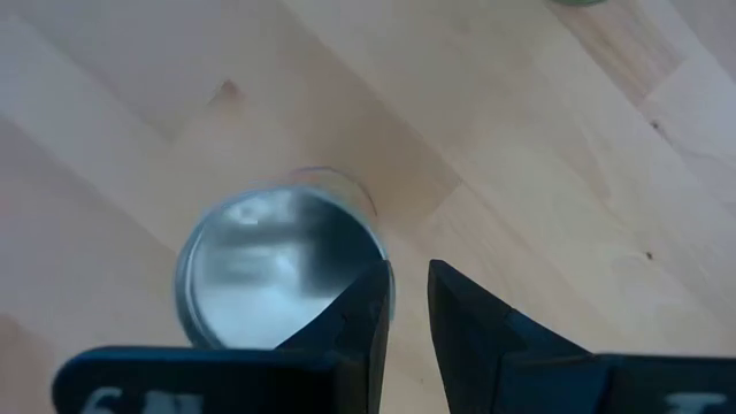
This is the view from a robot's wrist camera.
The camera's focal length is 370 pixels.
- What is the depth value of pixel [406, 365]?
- 9.0 inches
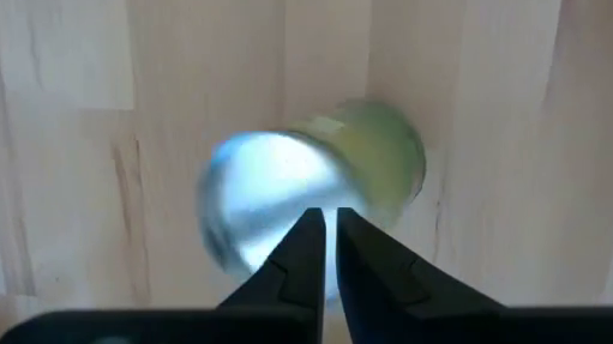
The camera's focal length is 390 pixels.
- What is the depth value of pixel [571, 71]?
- 8.1 inches
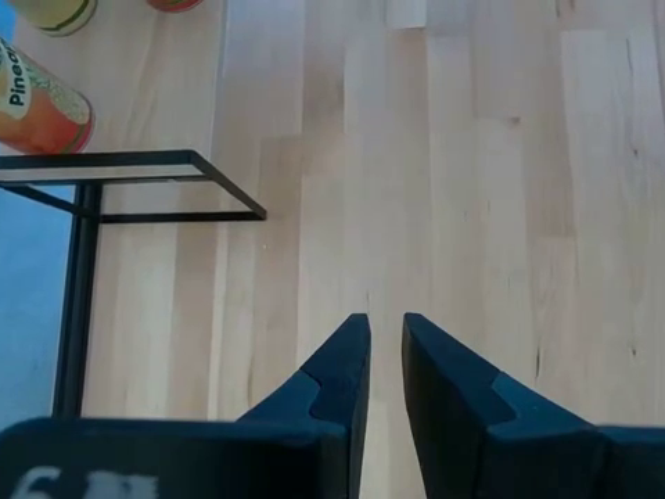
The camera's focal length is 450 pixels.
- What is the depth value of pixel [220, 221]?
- 19.9 inches
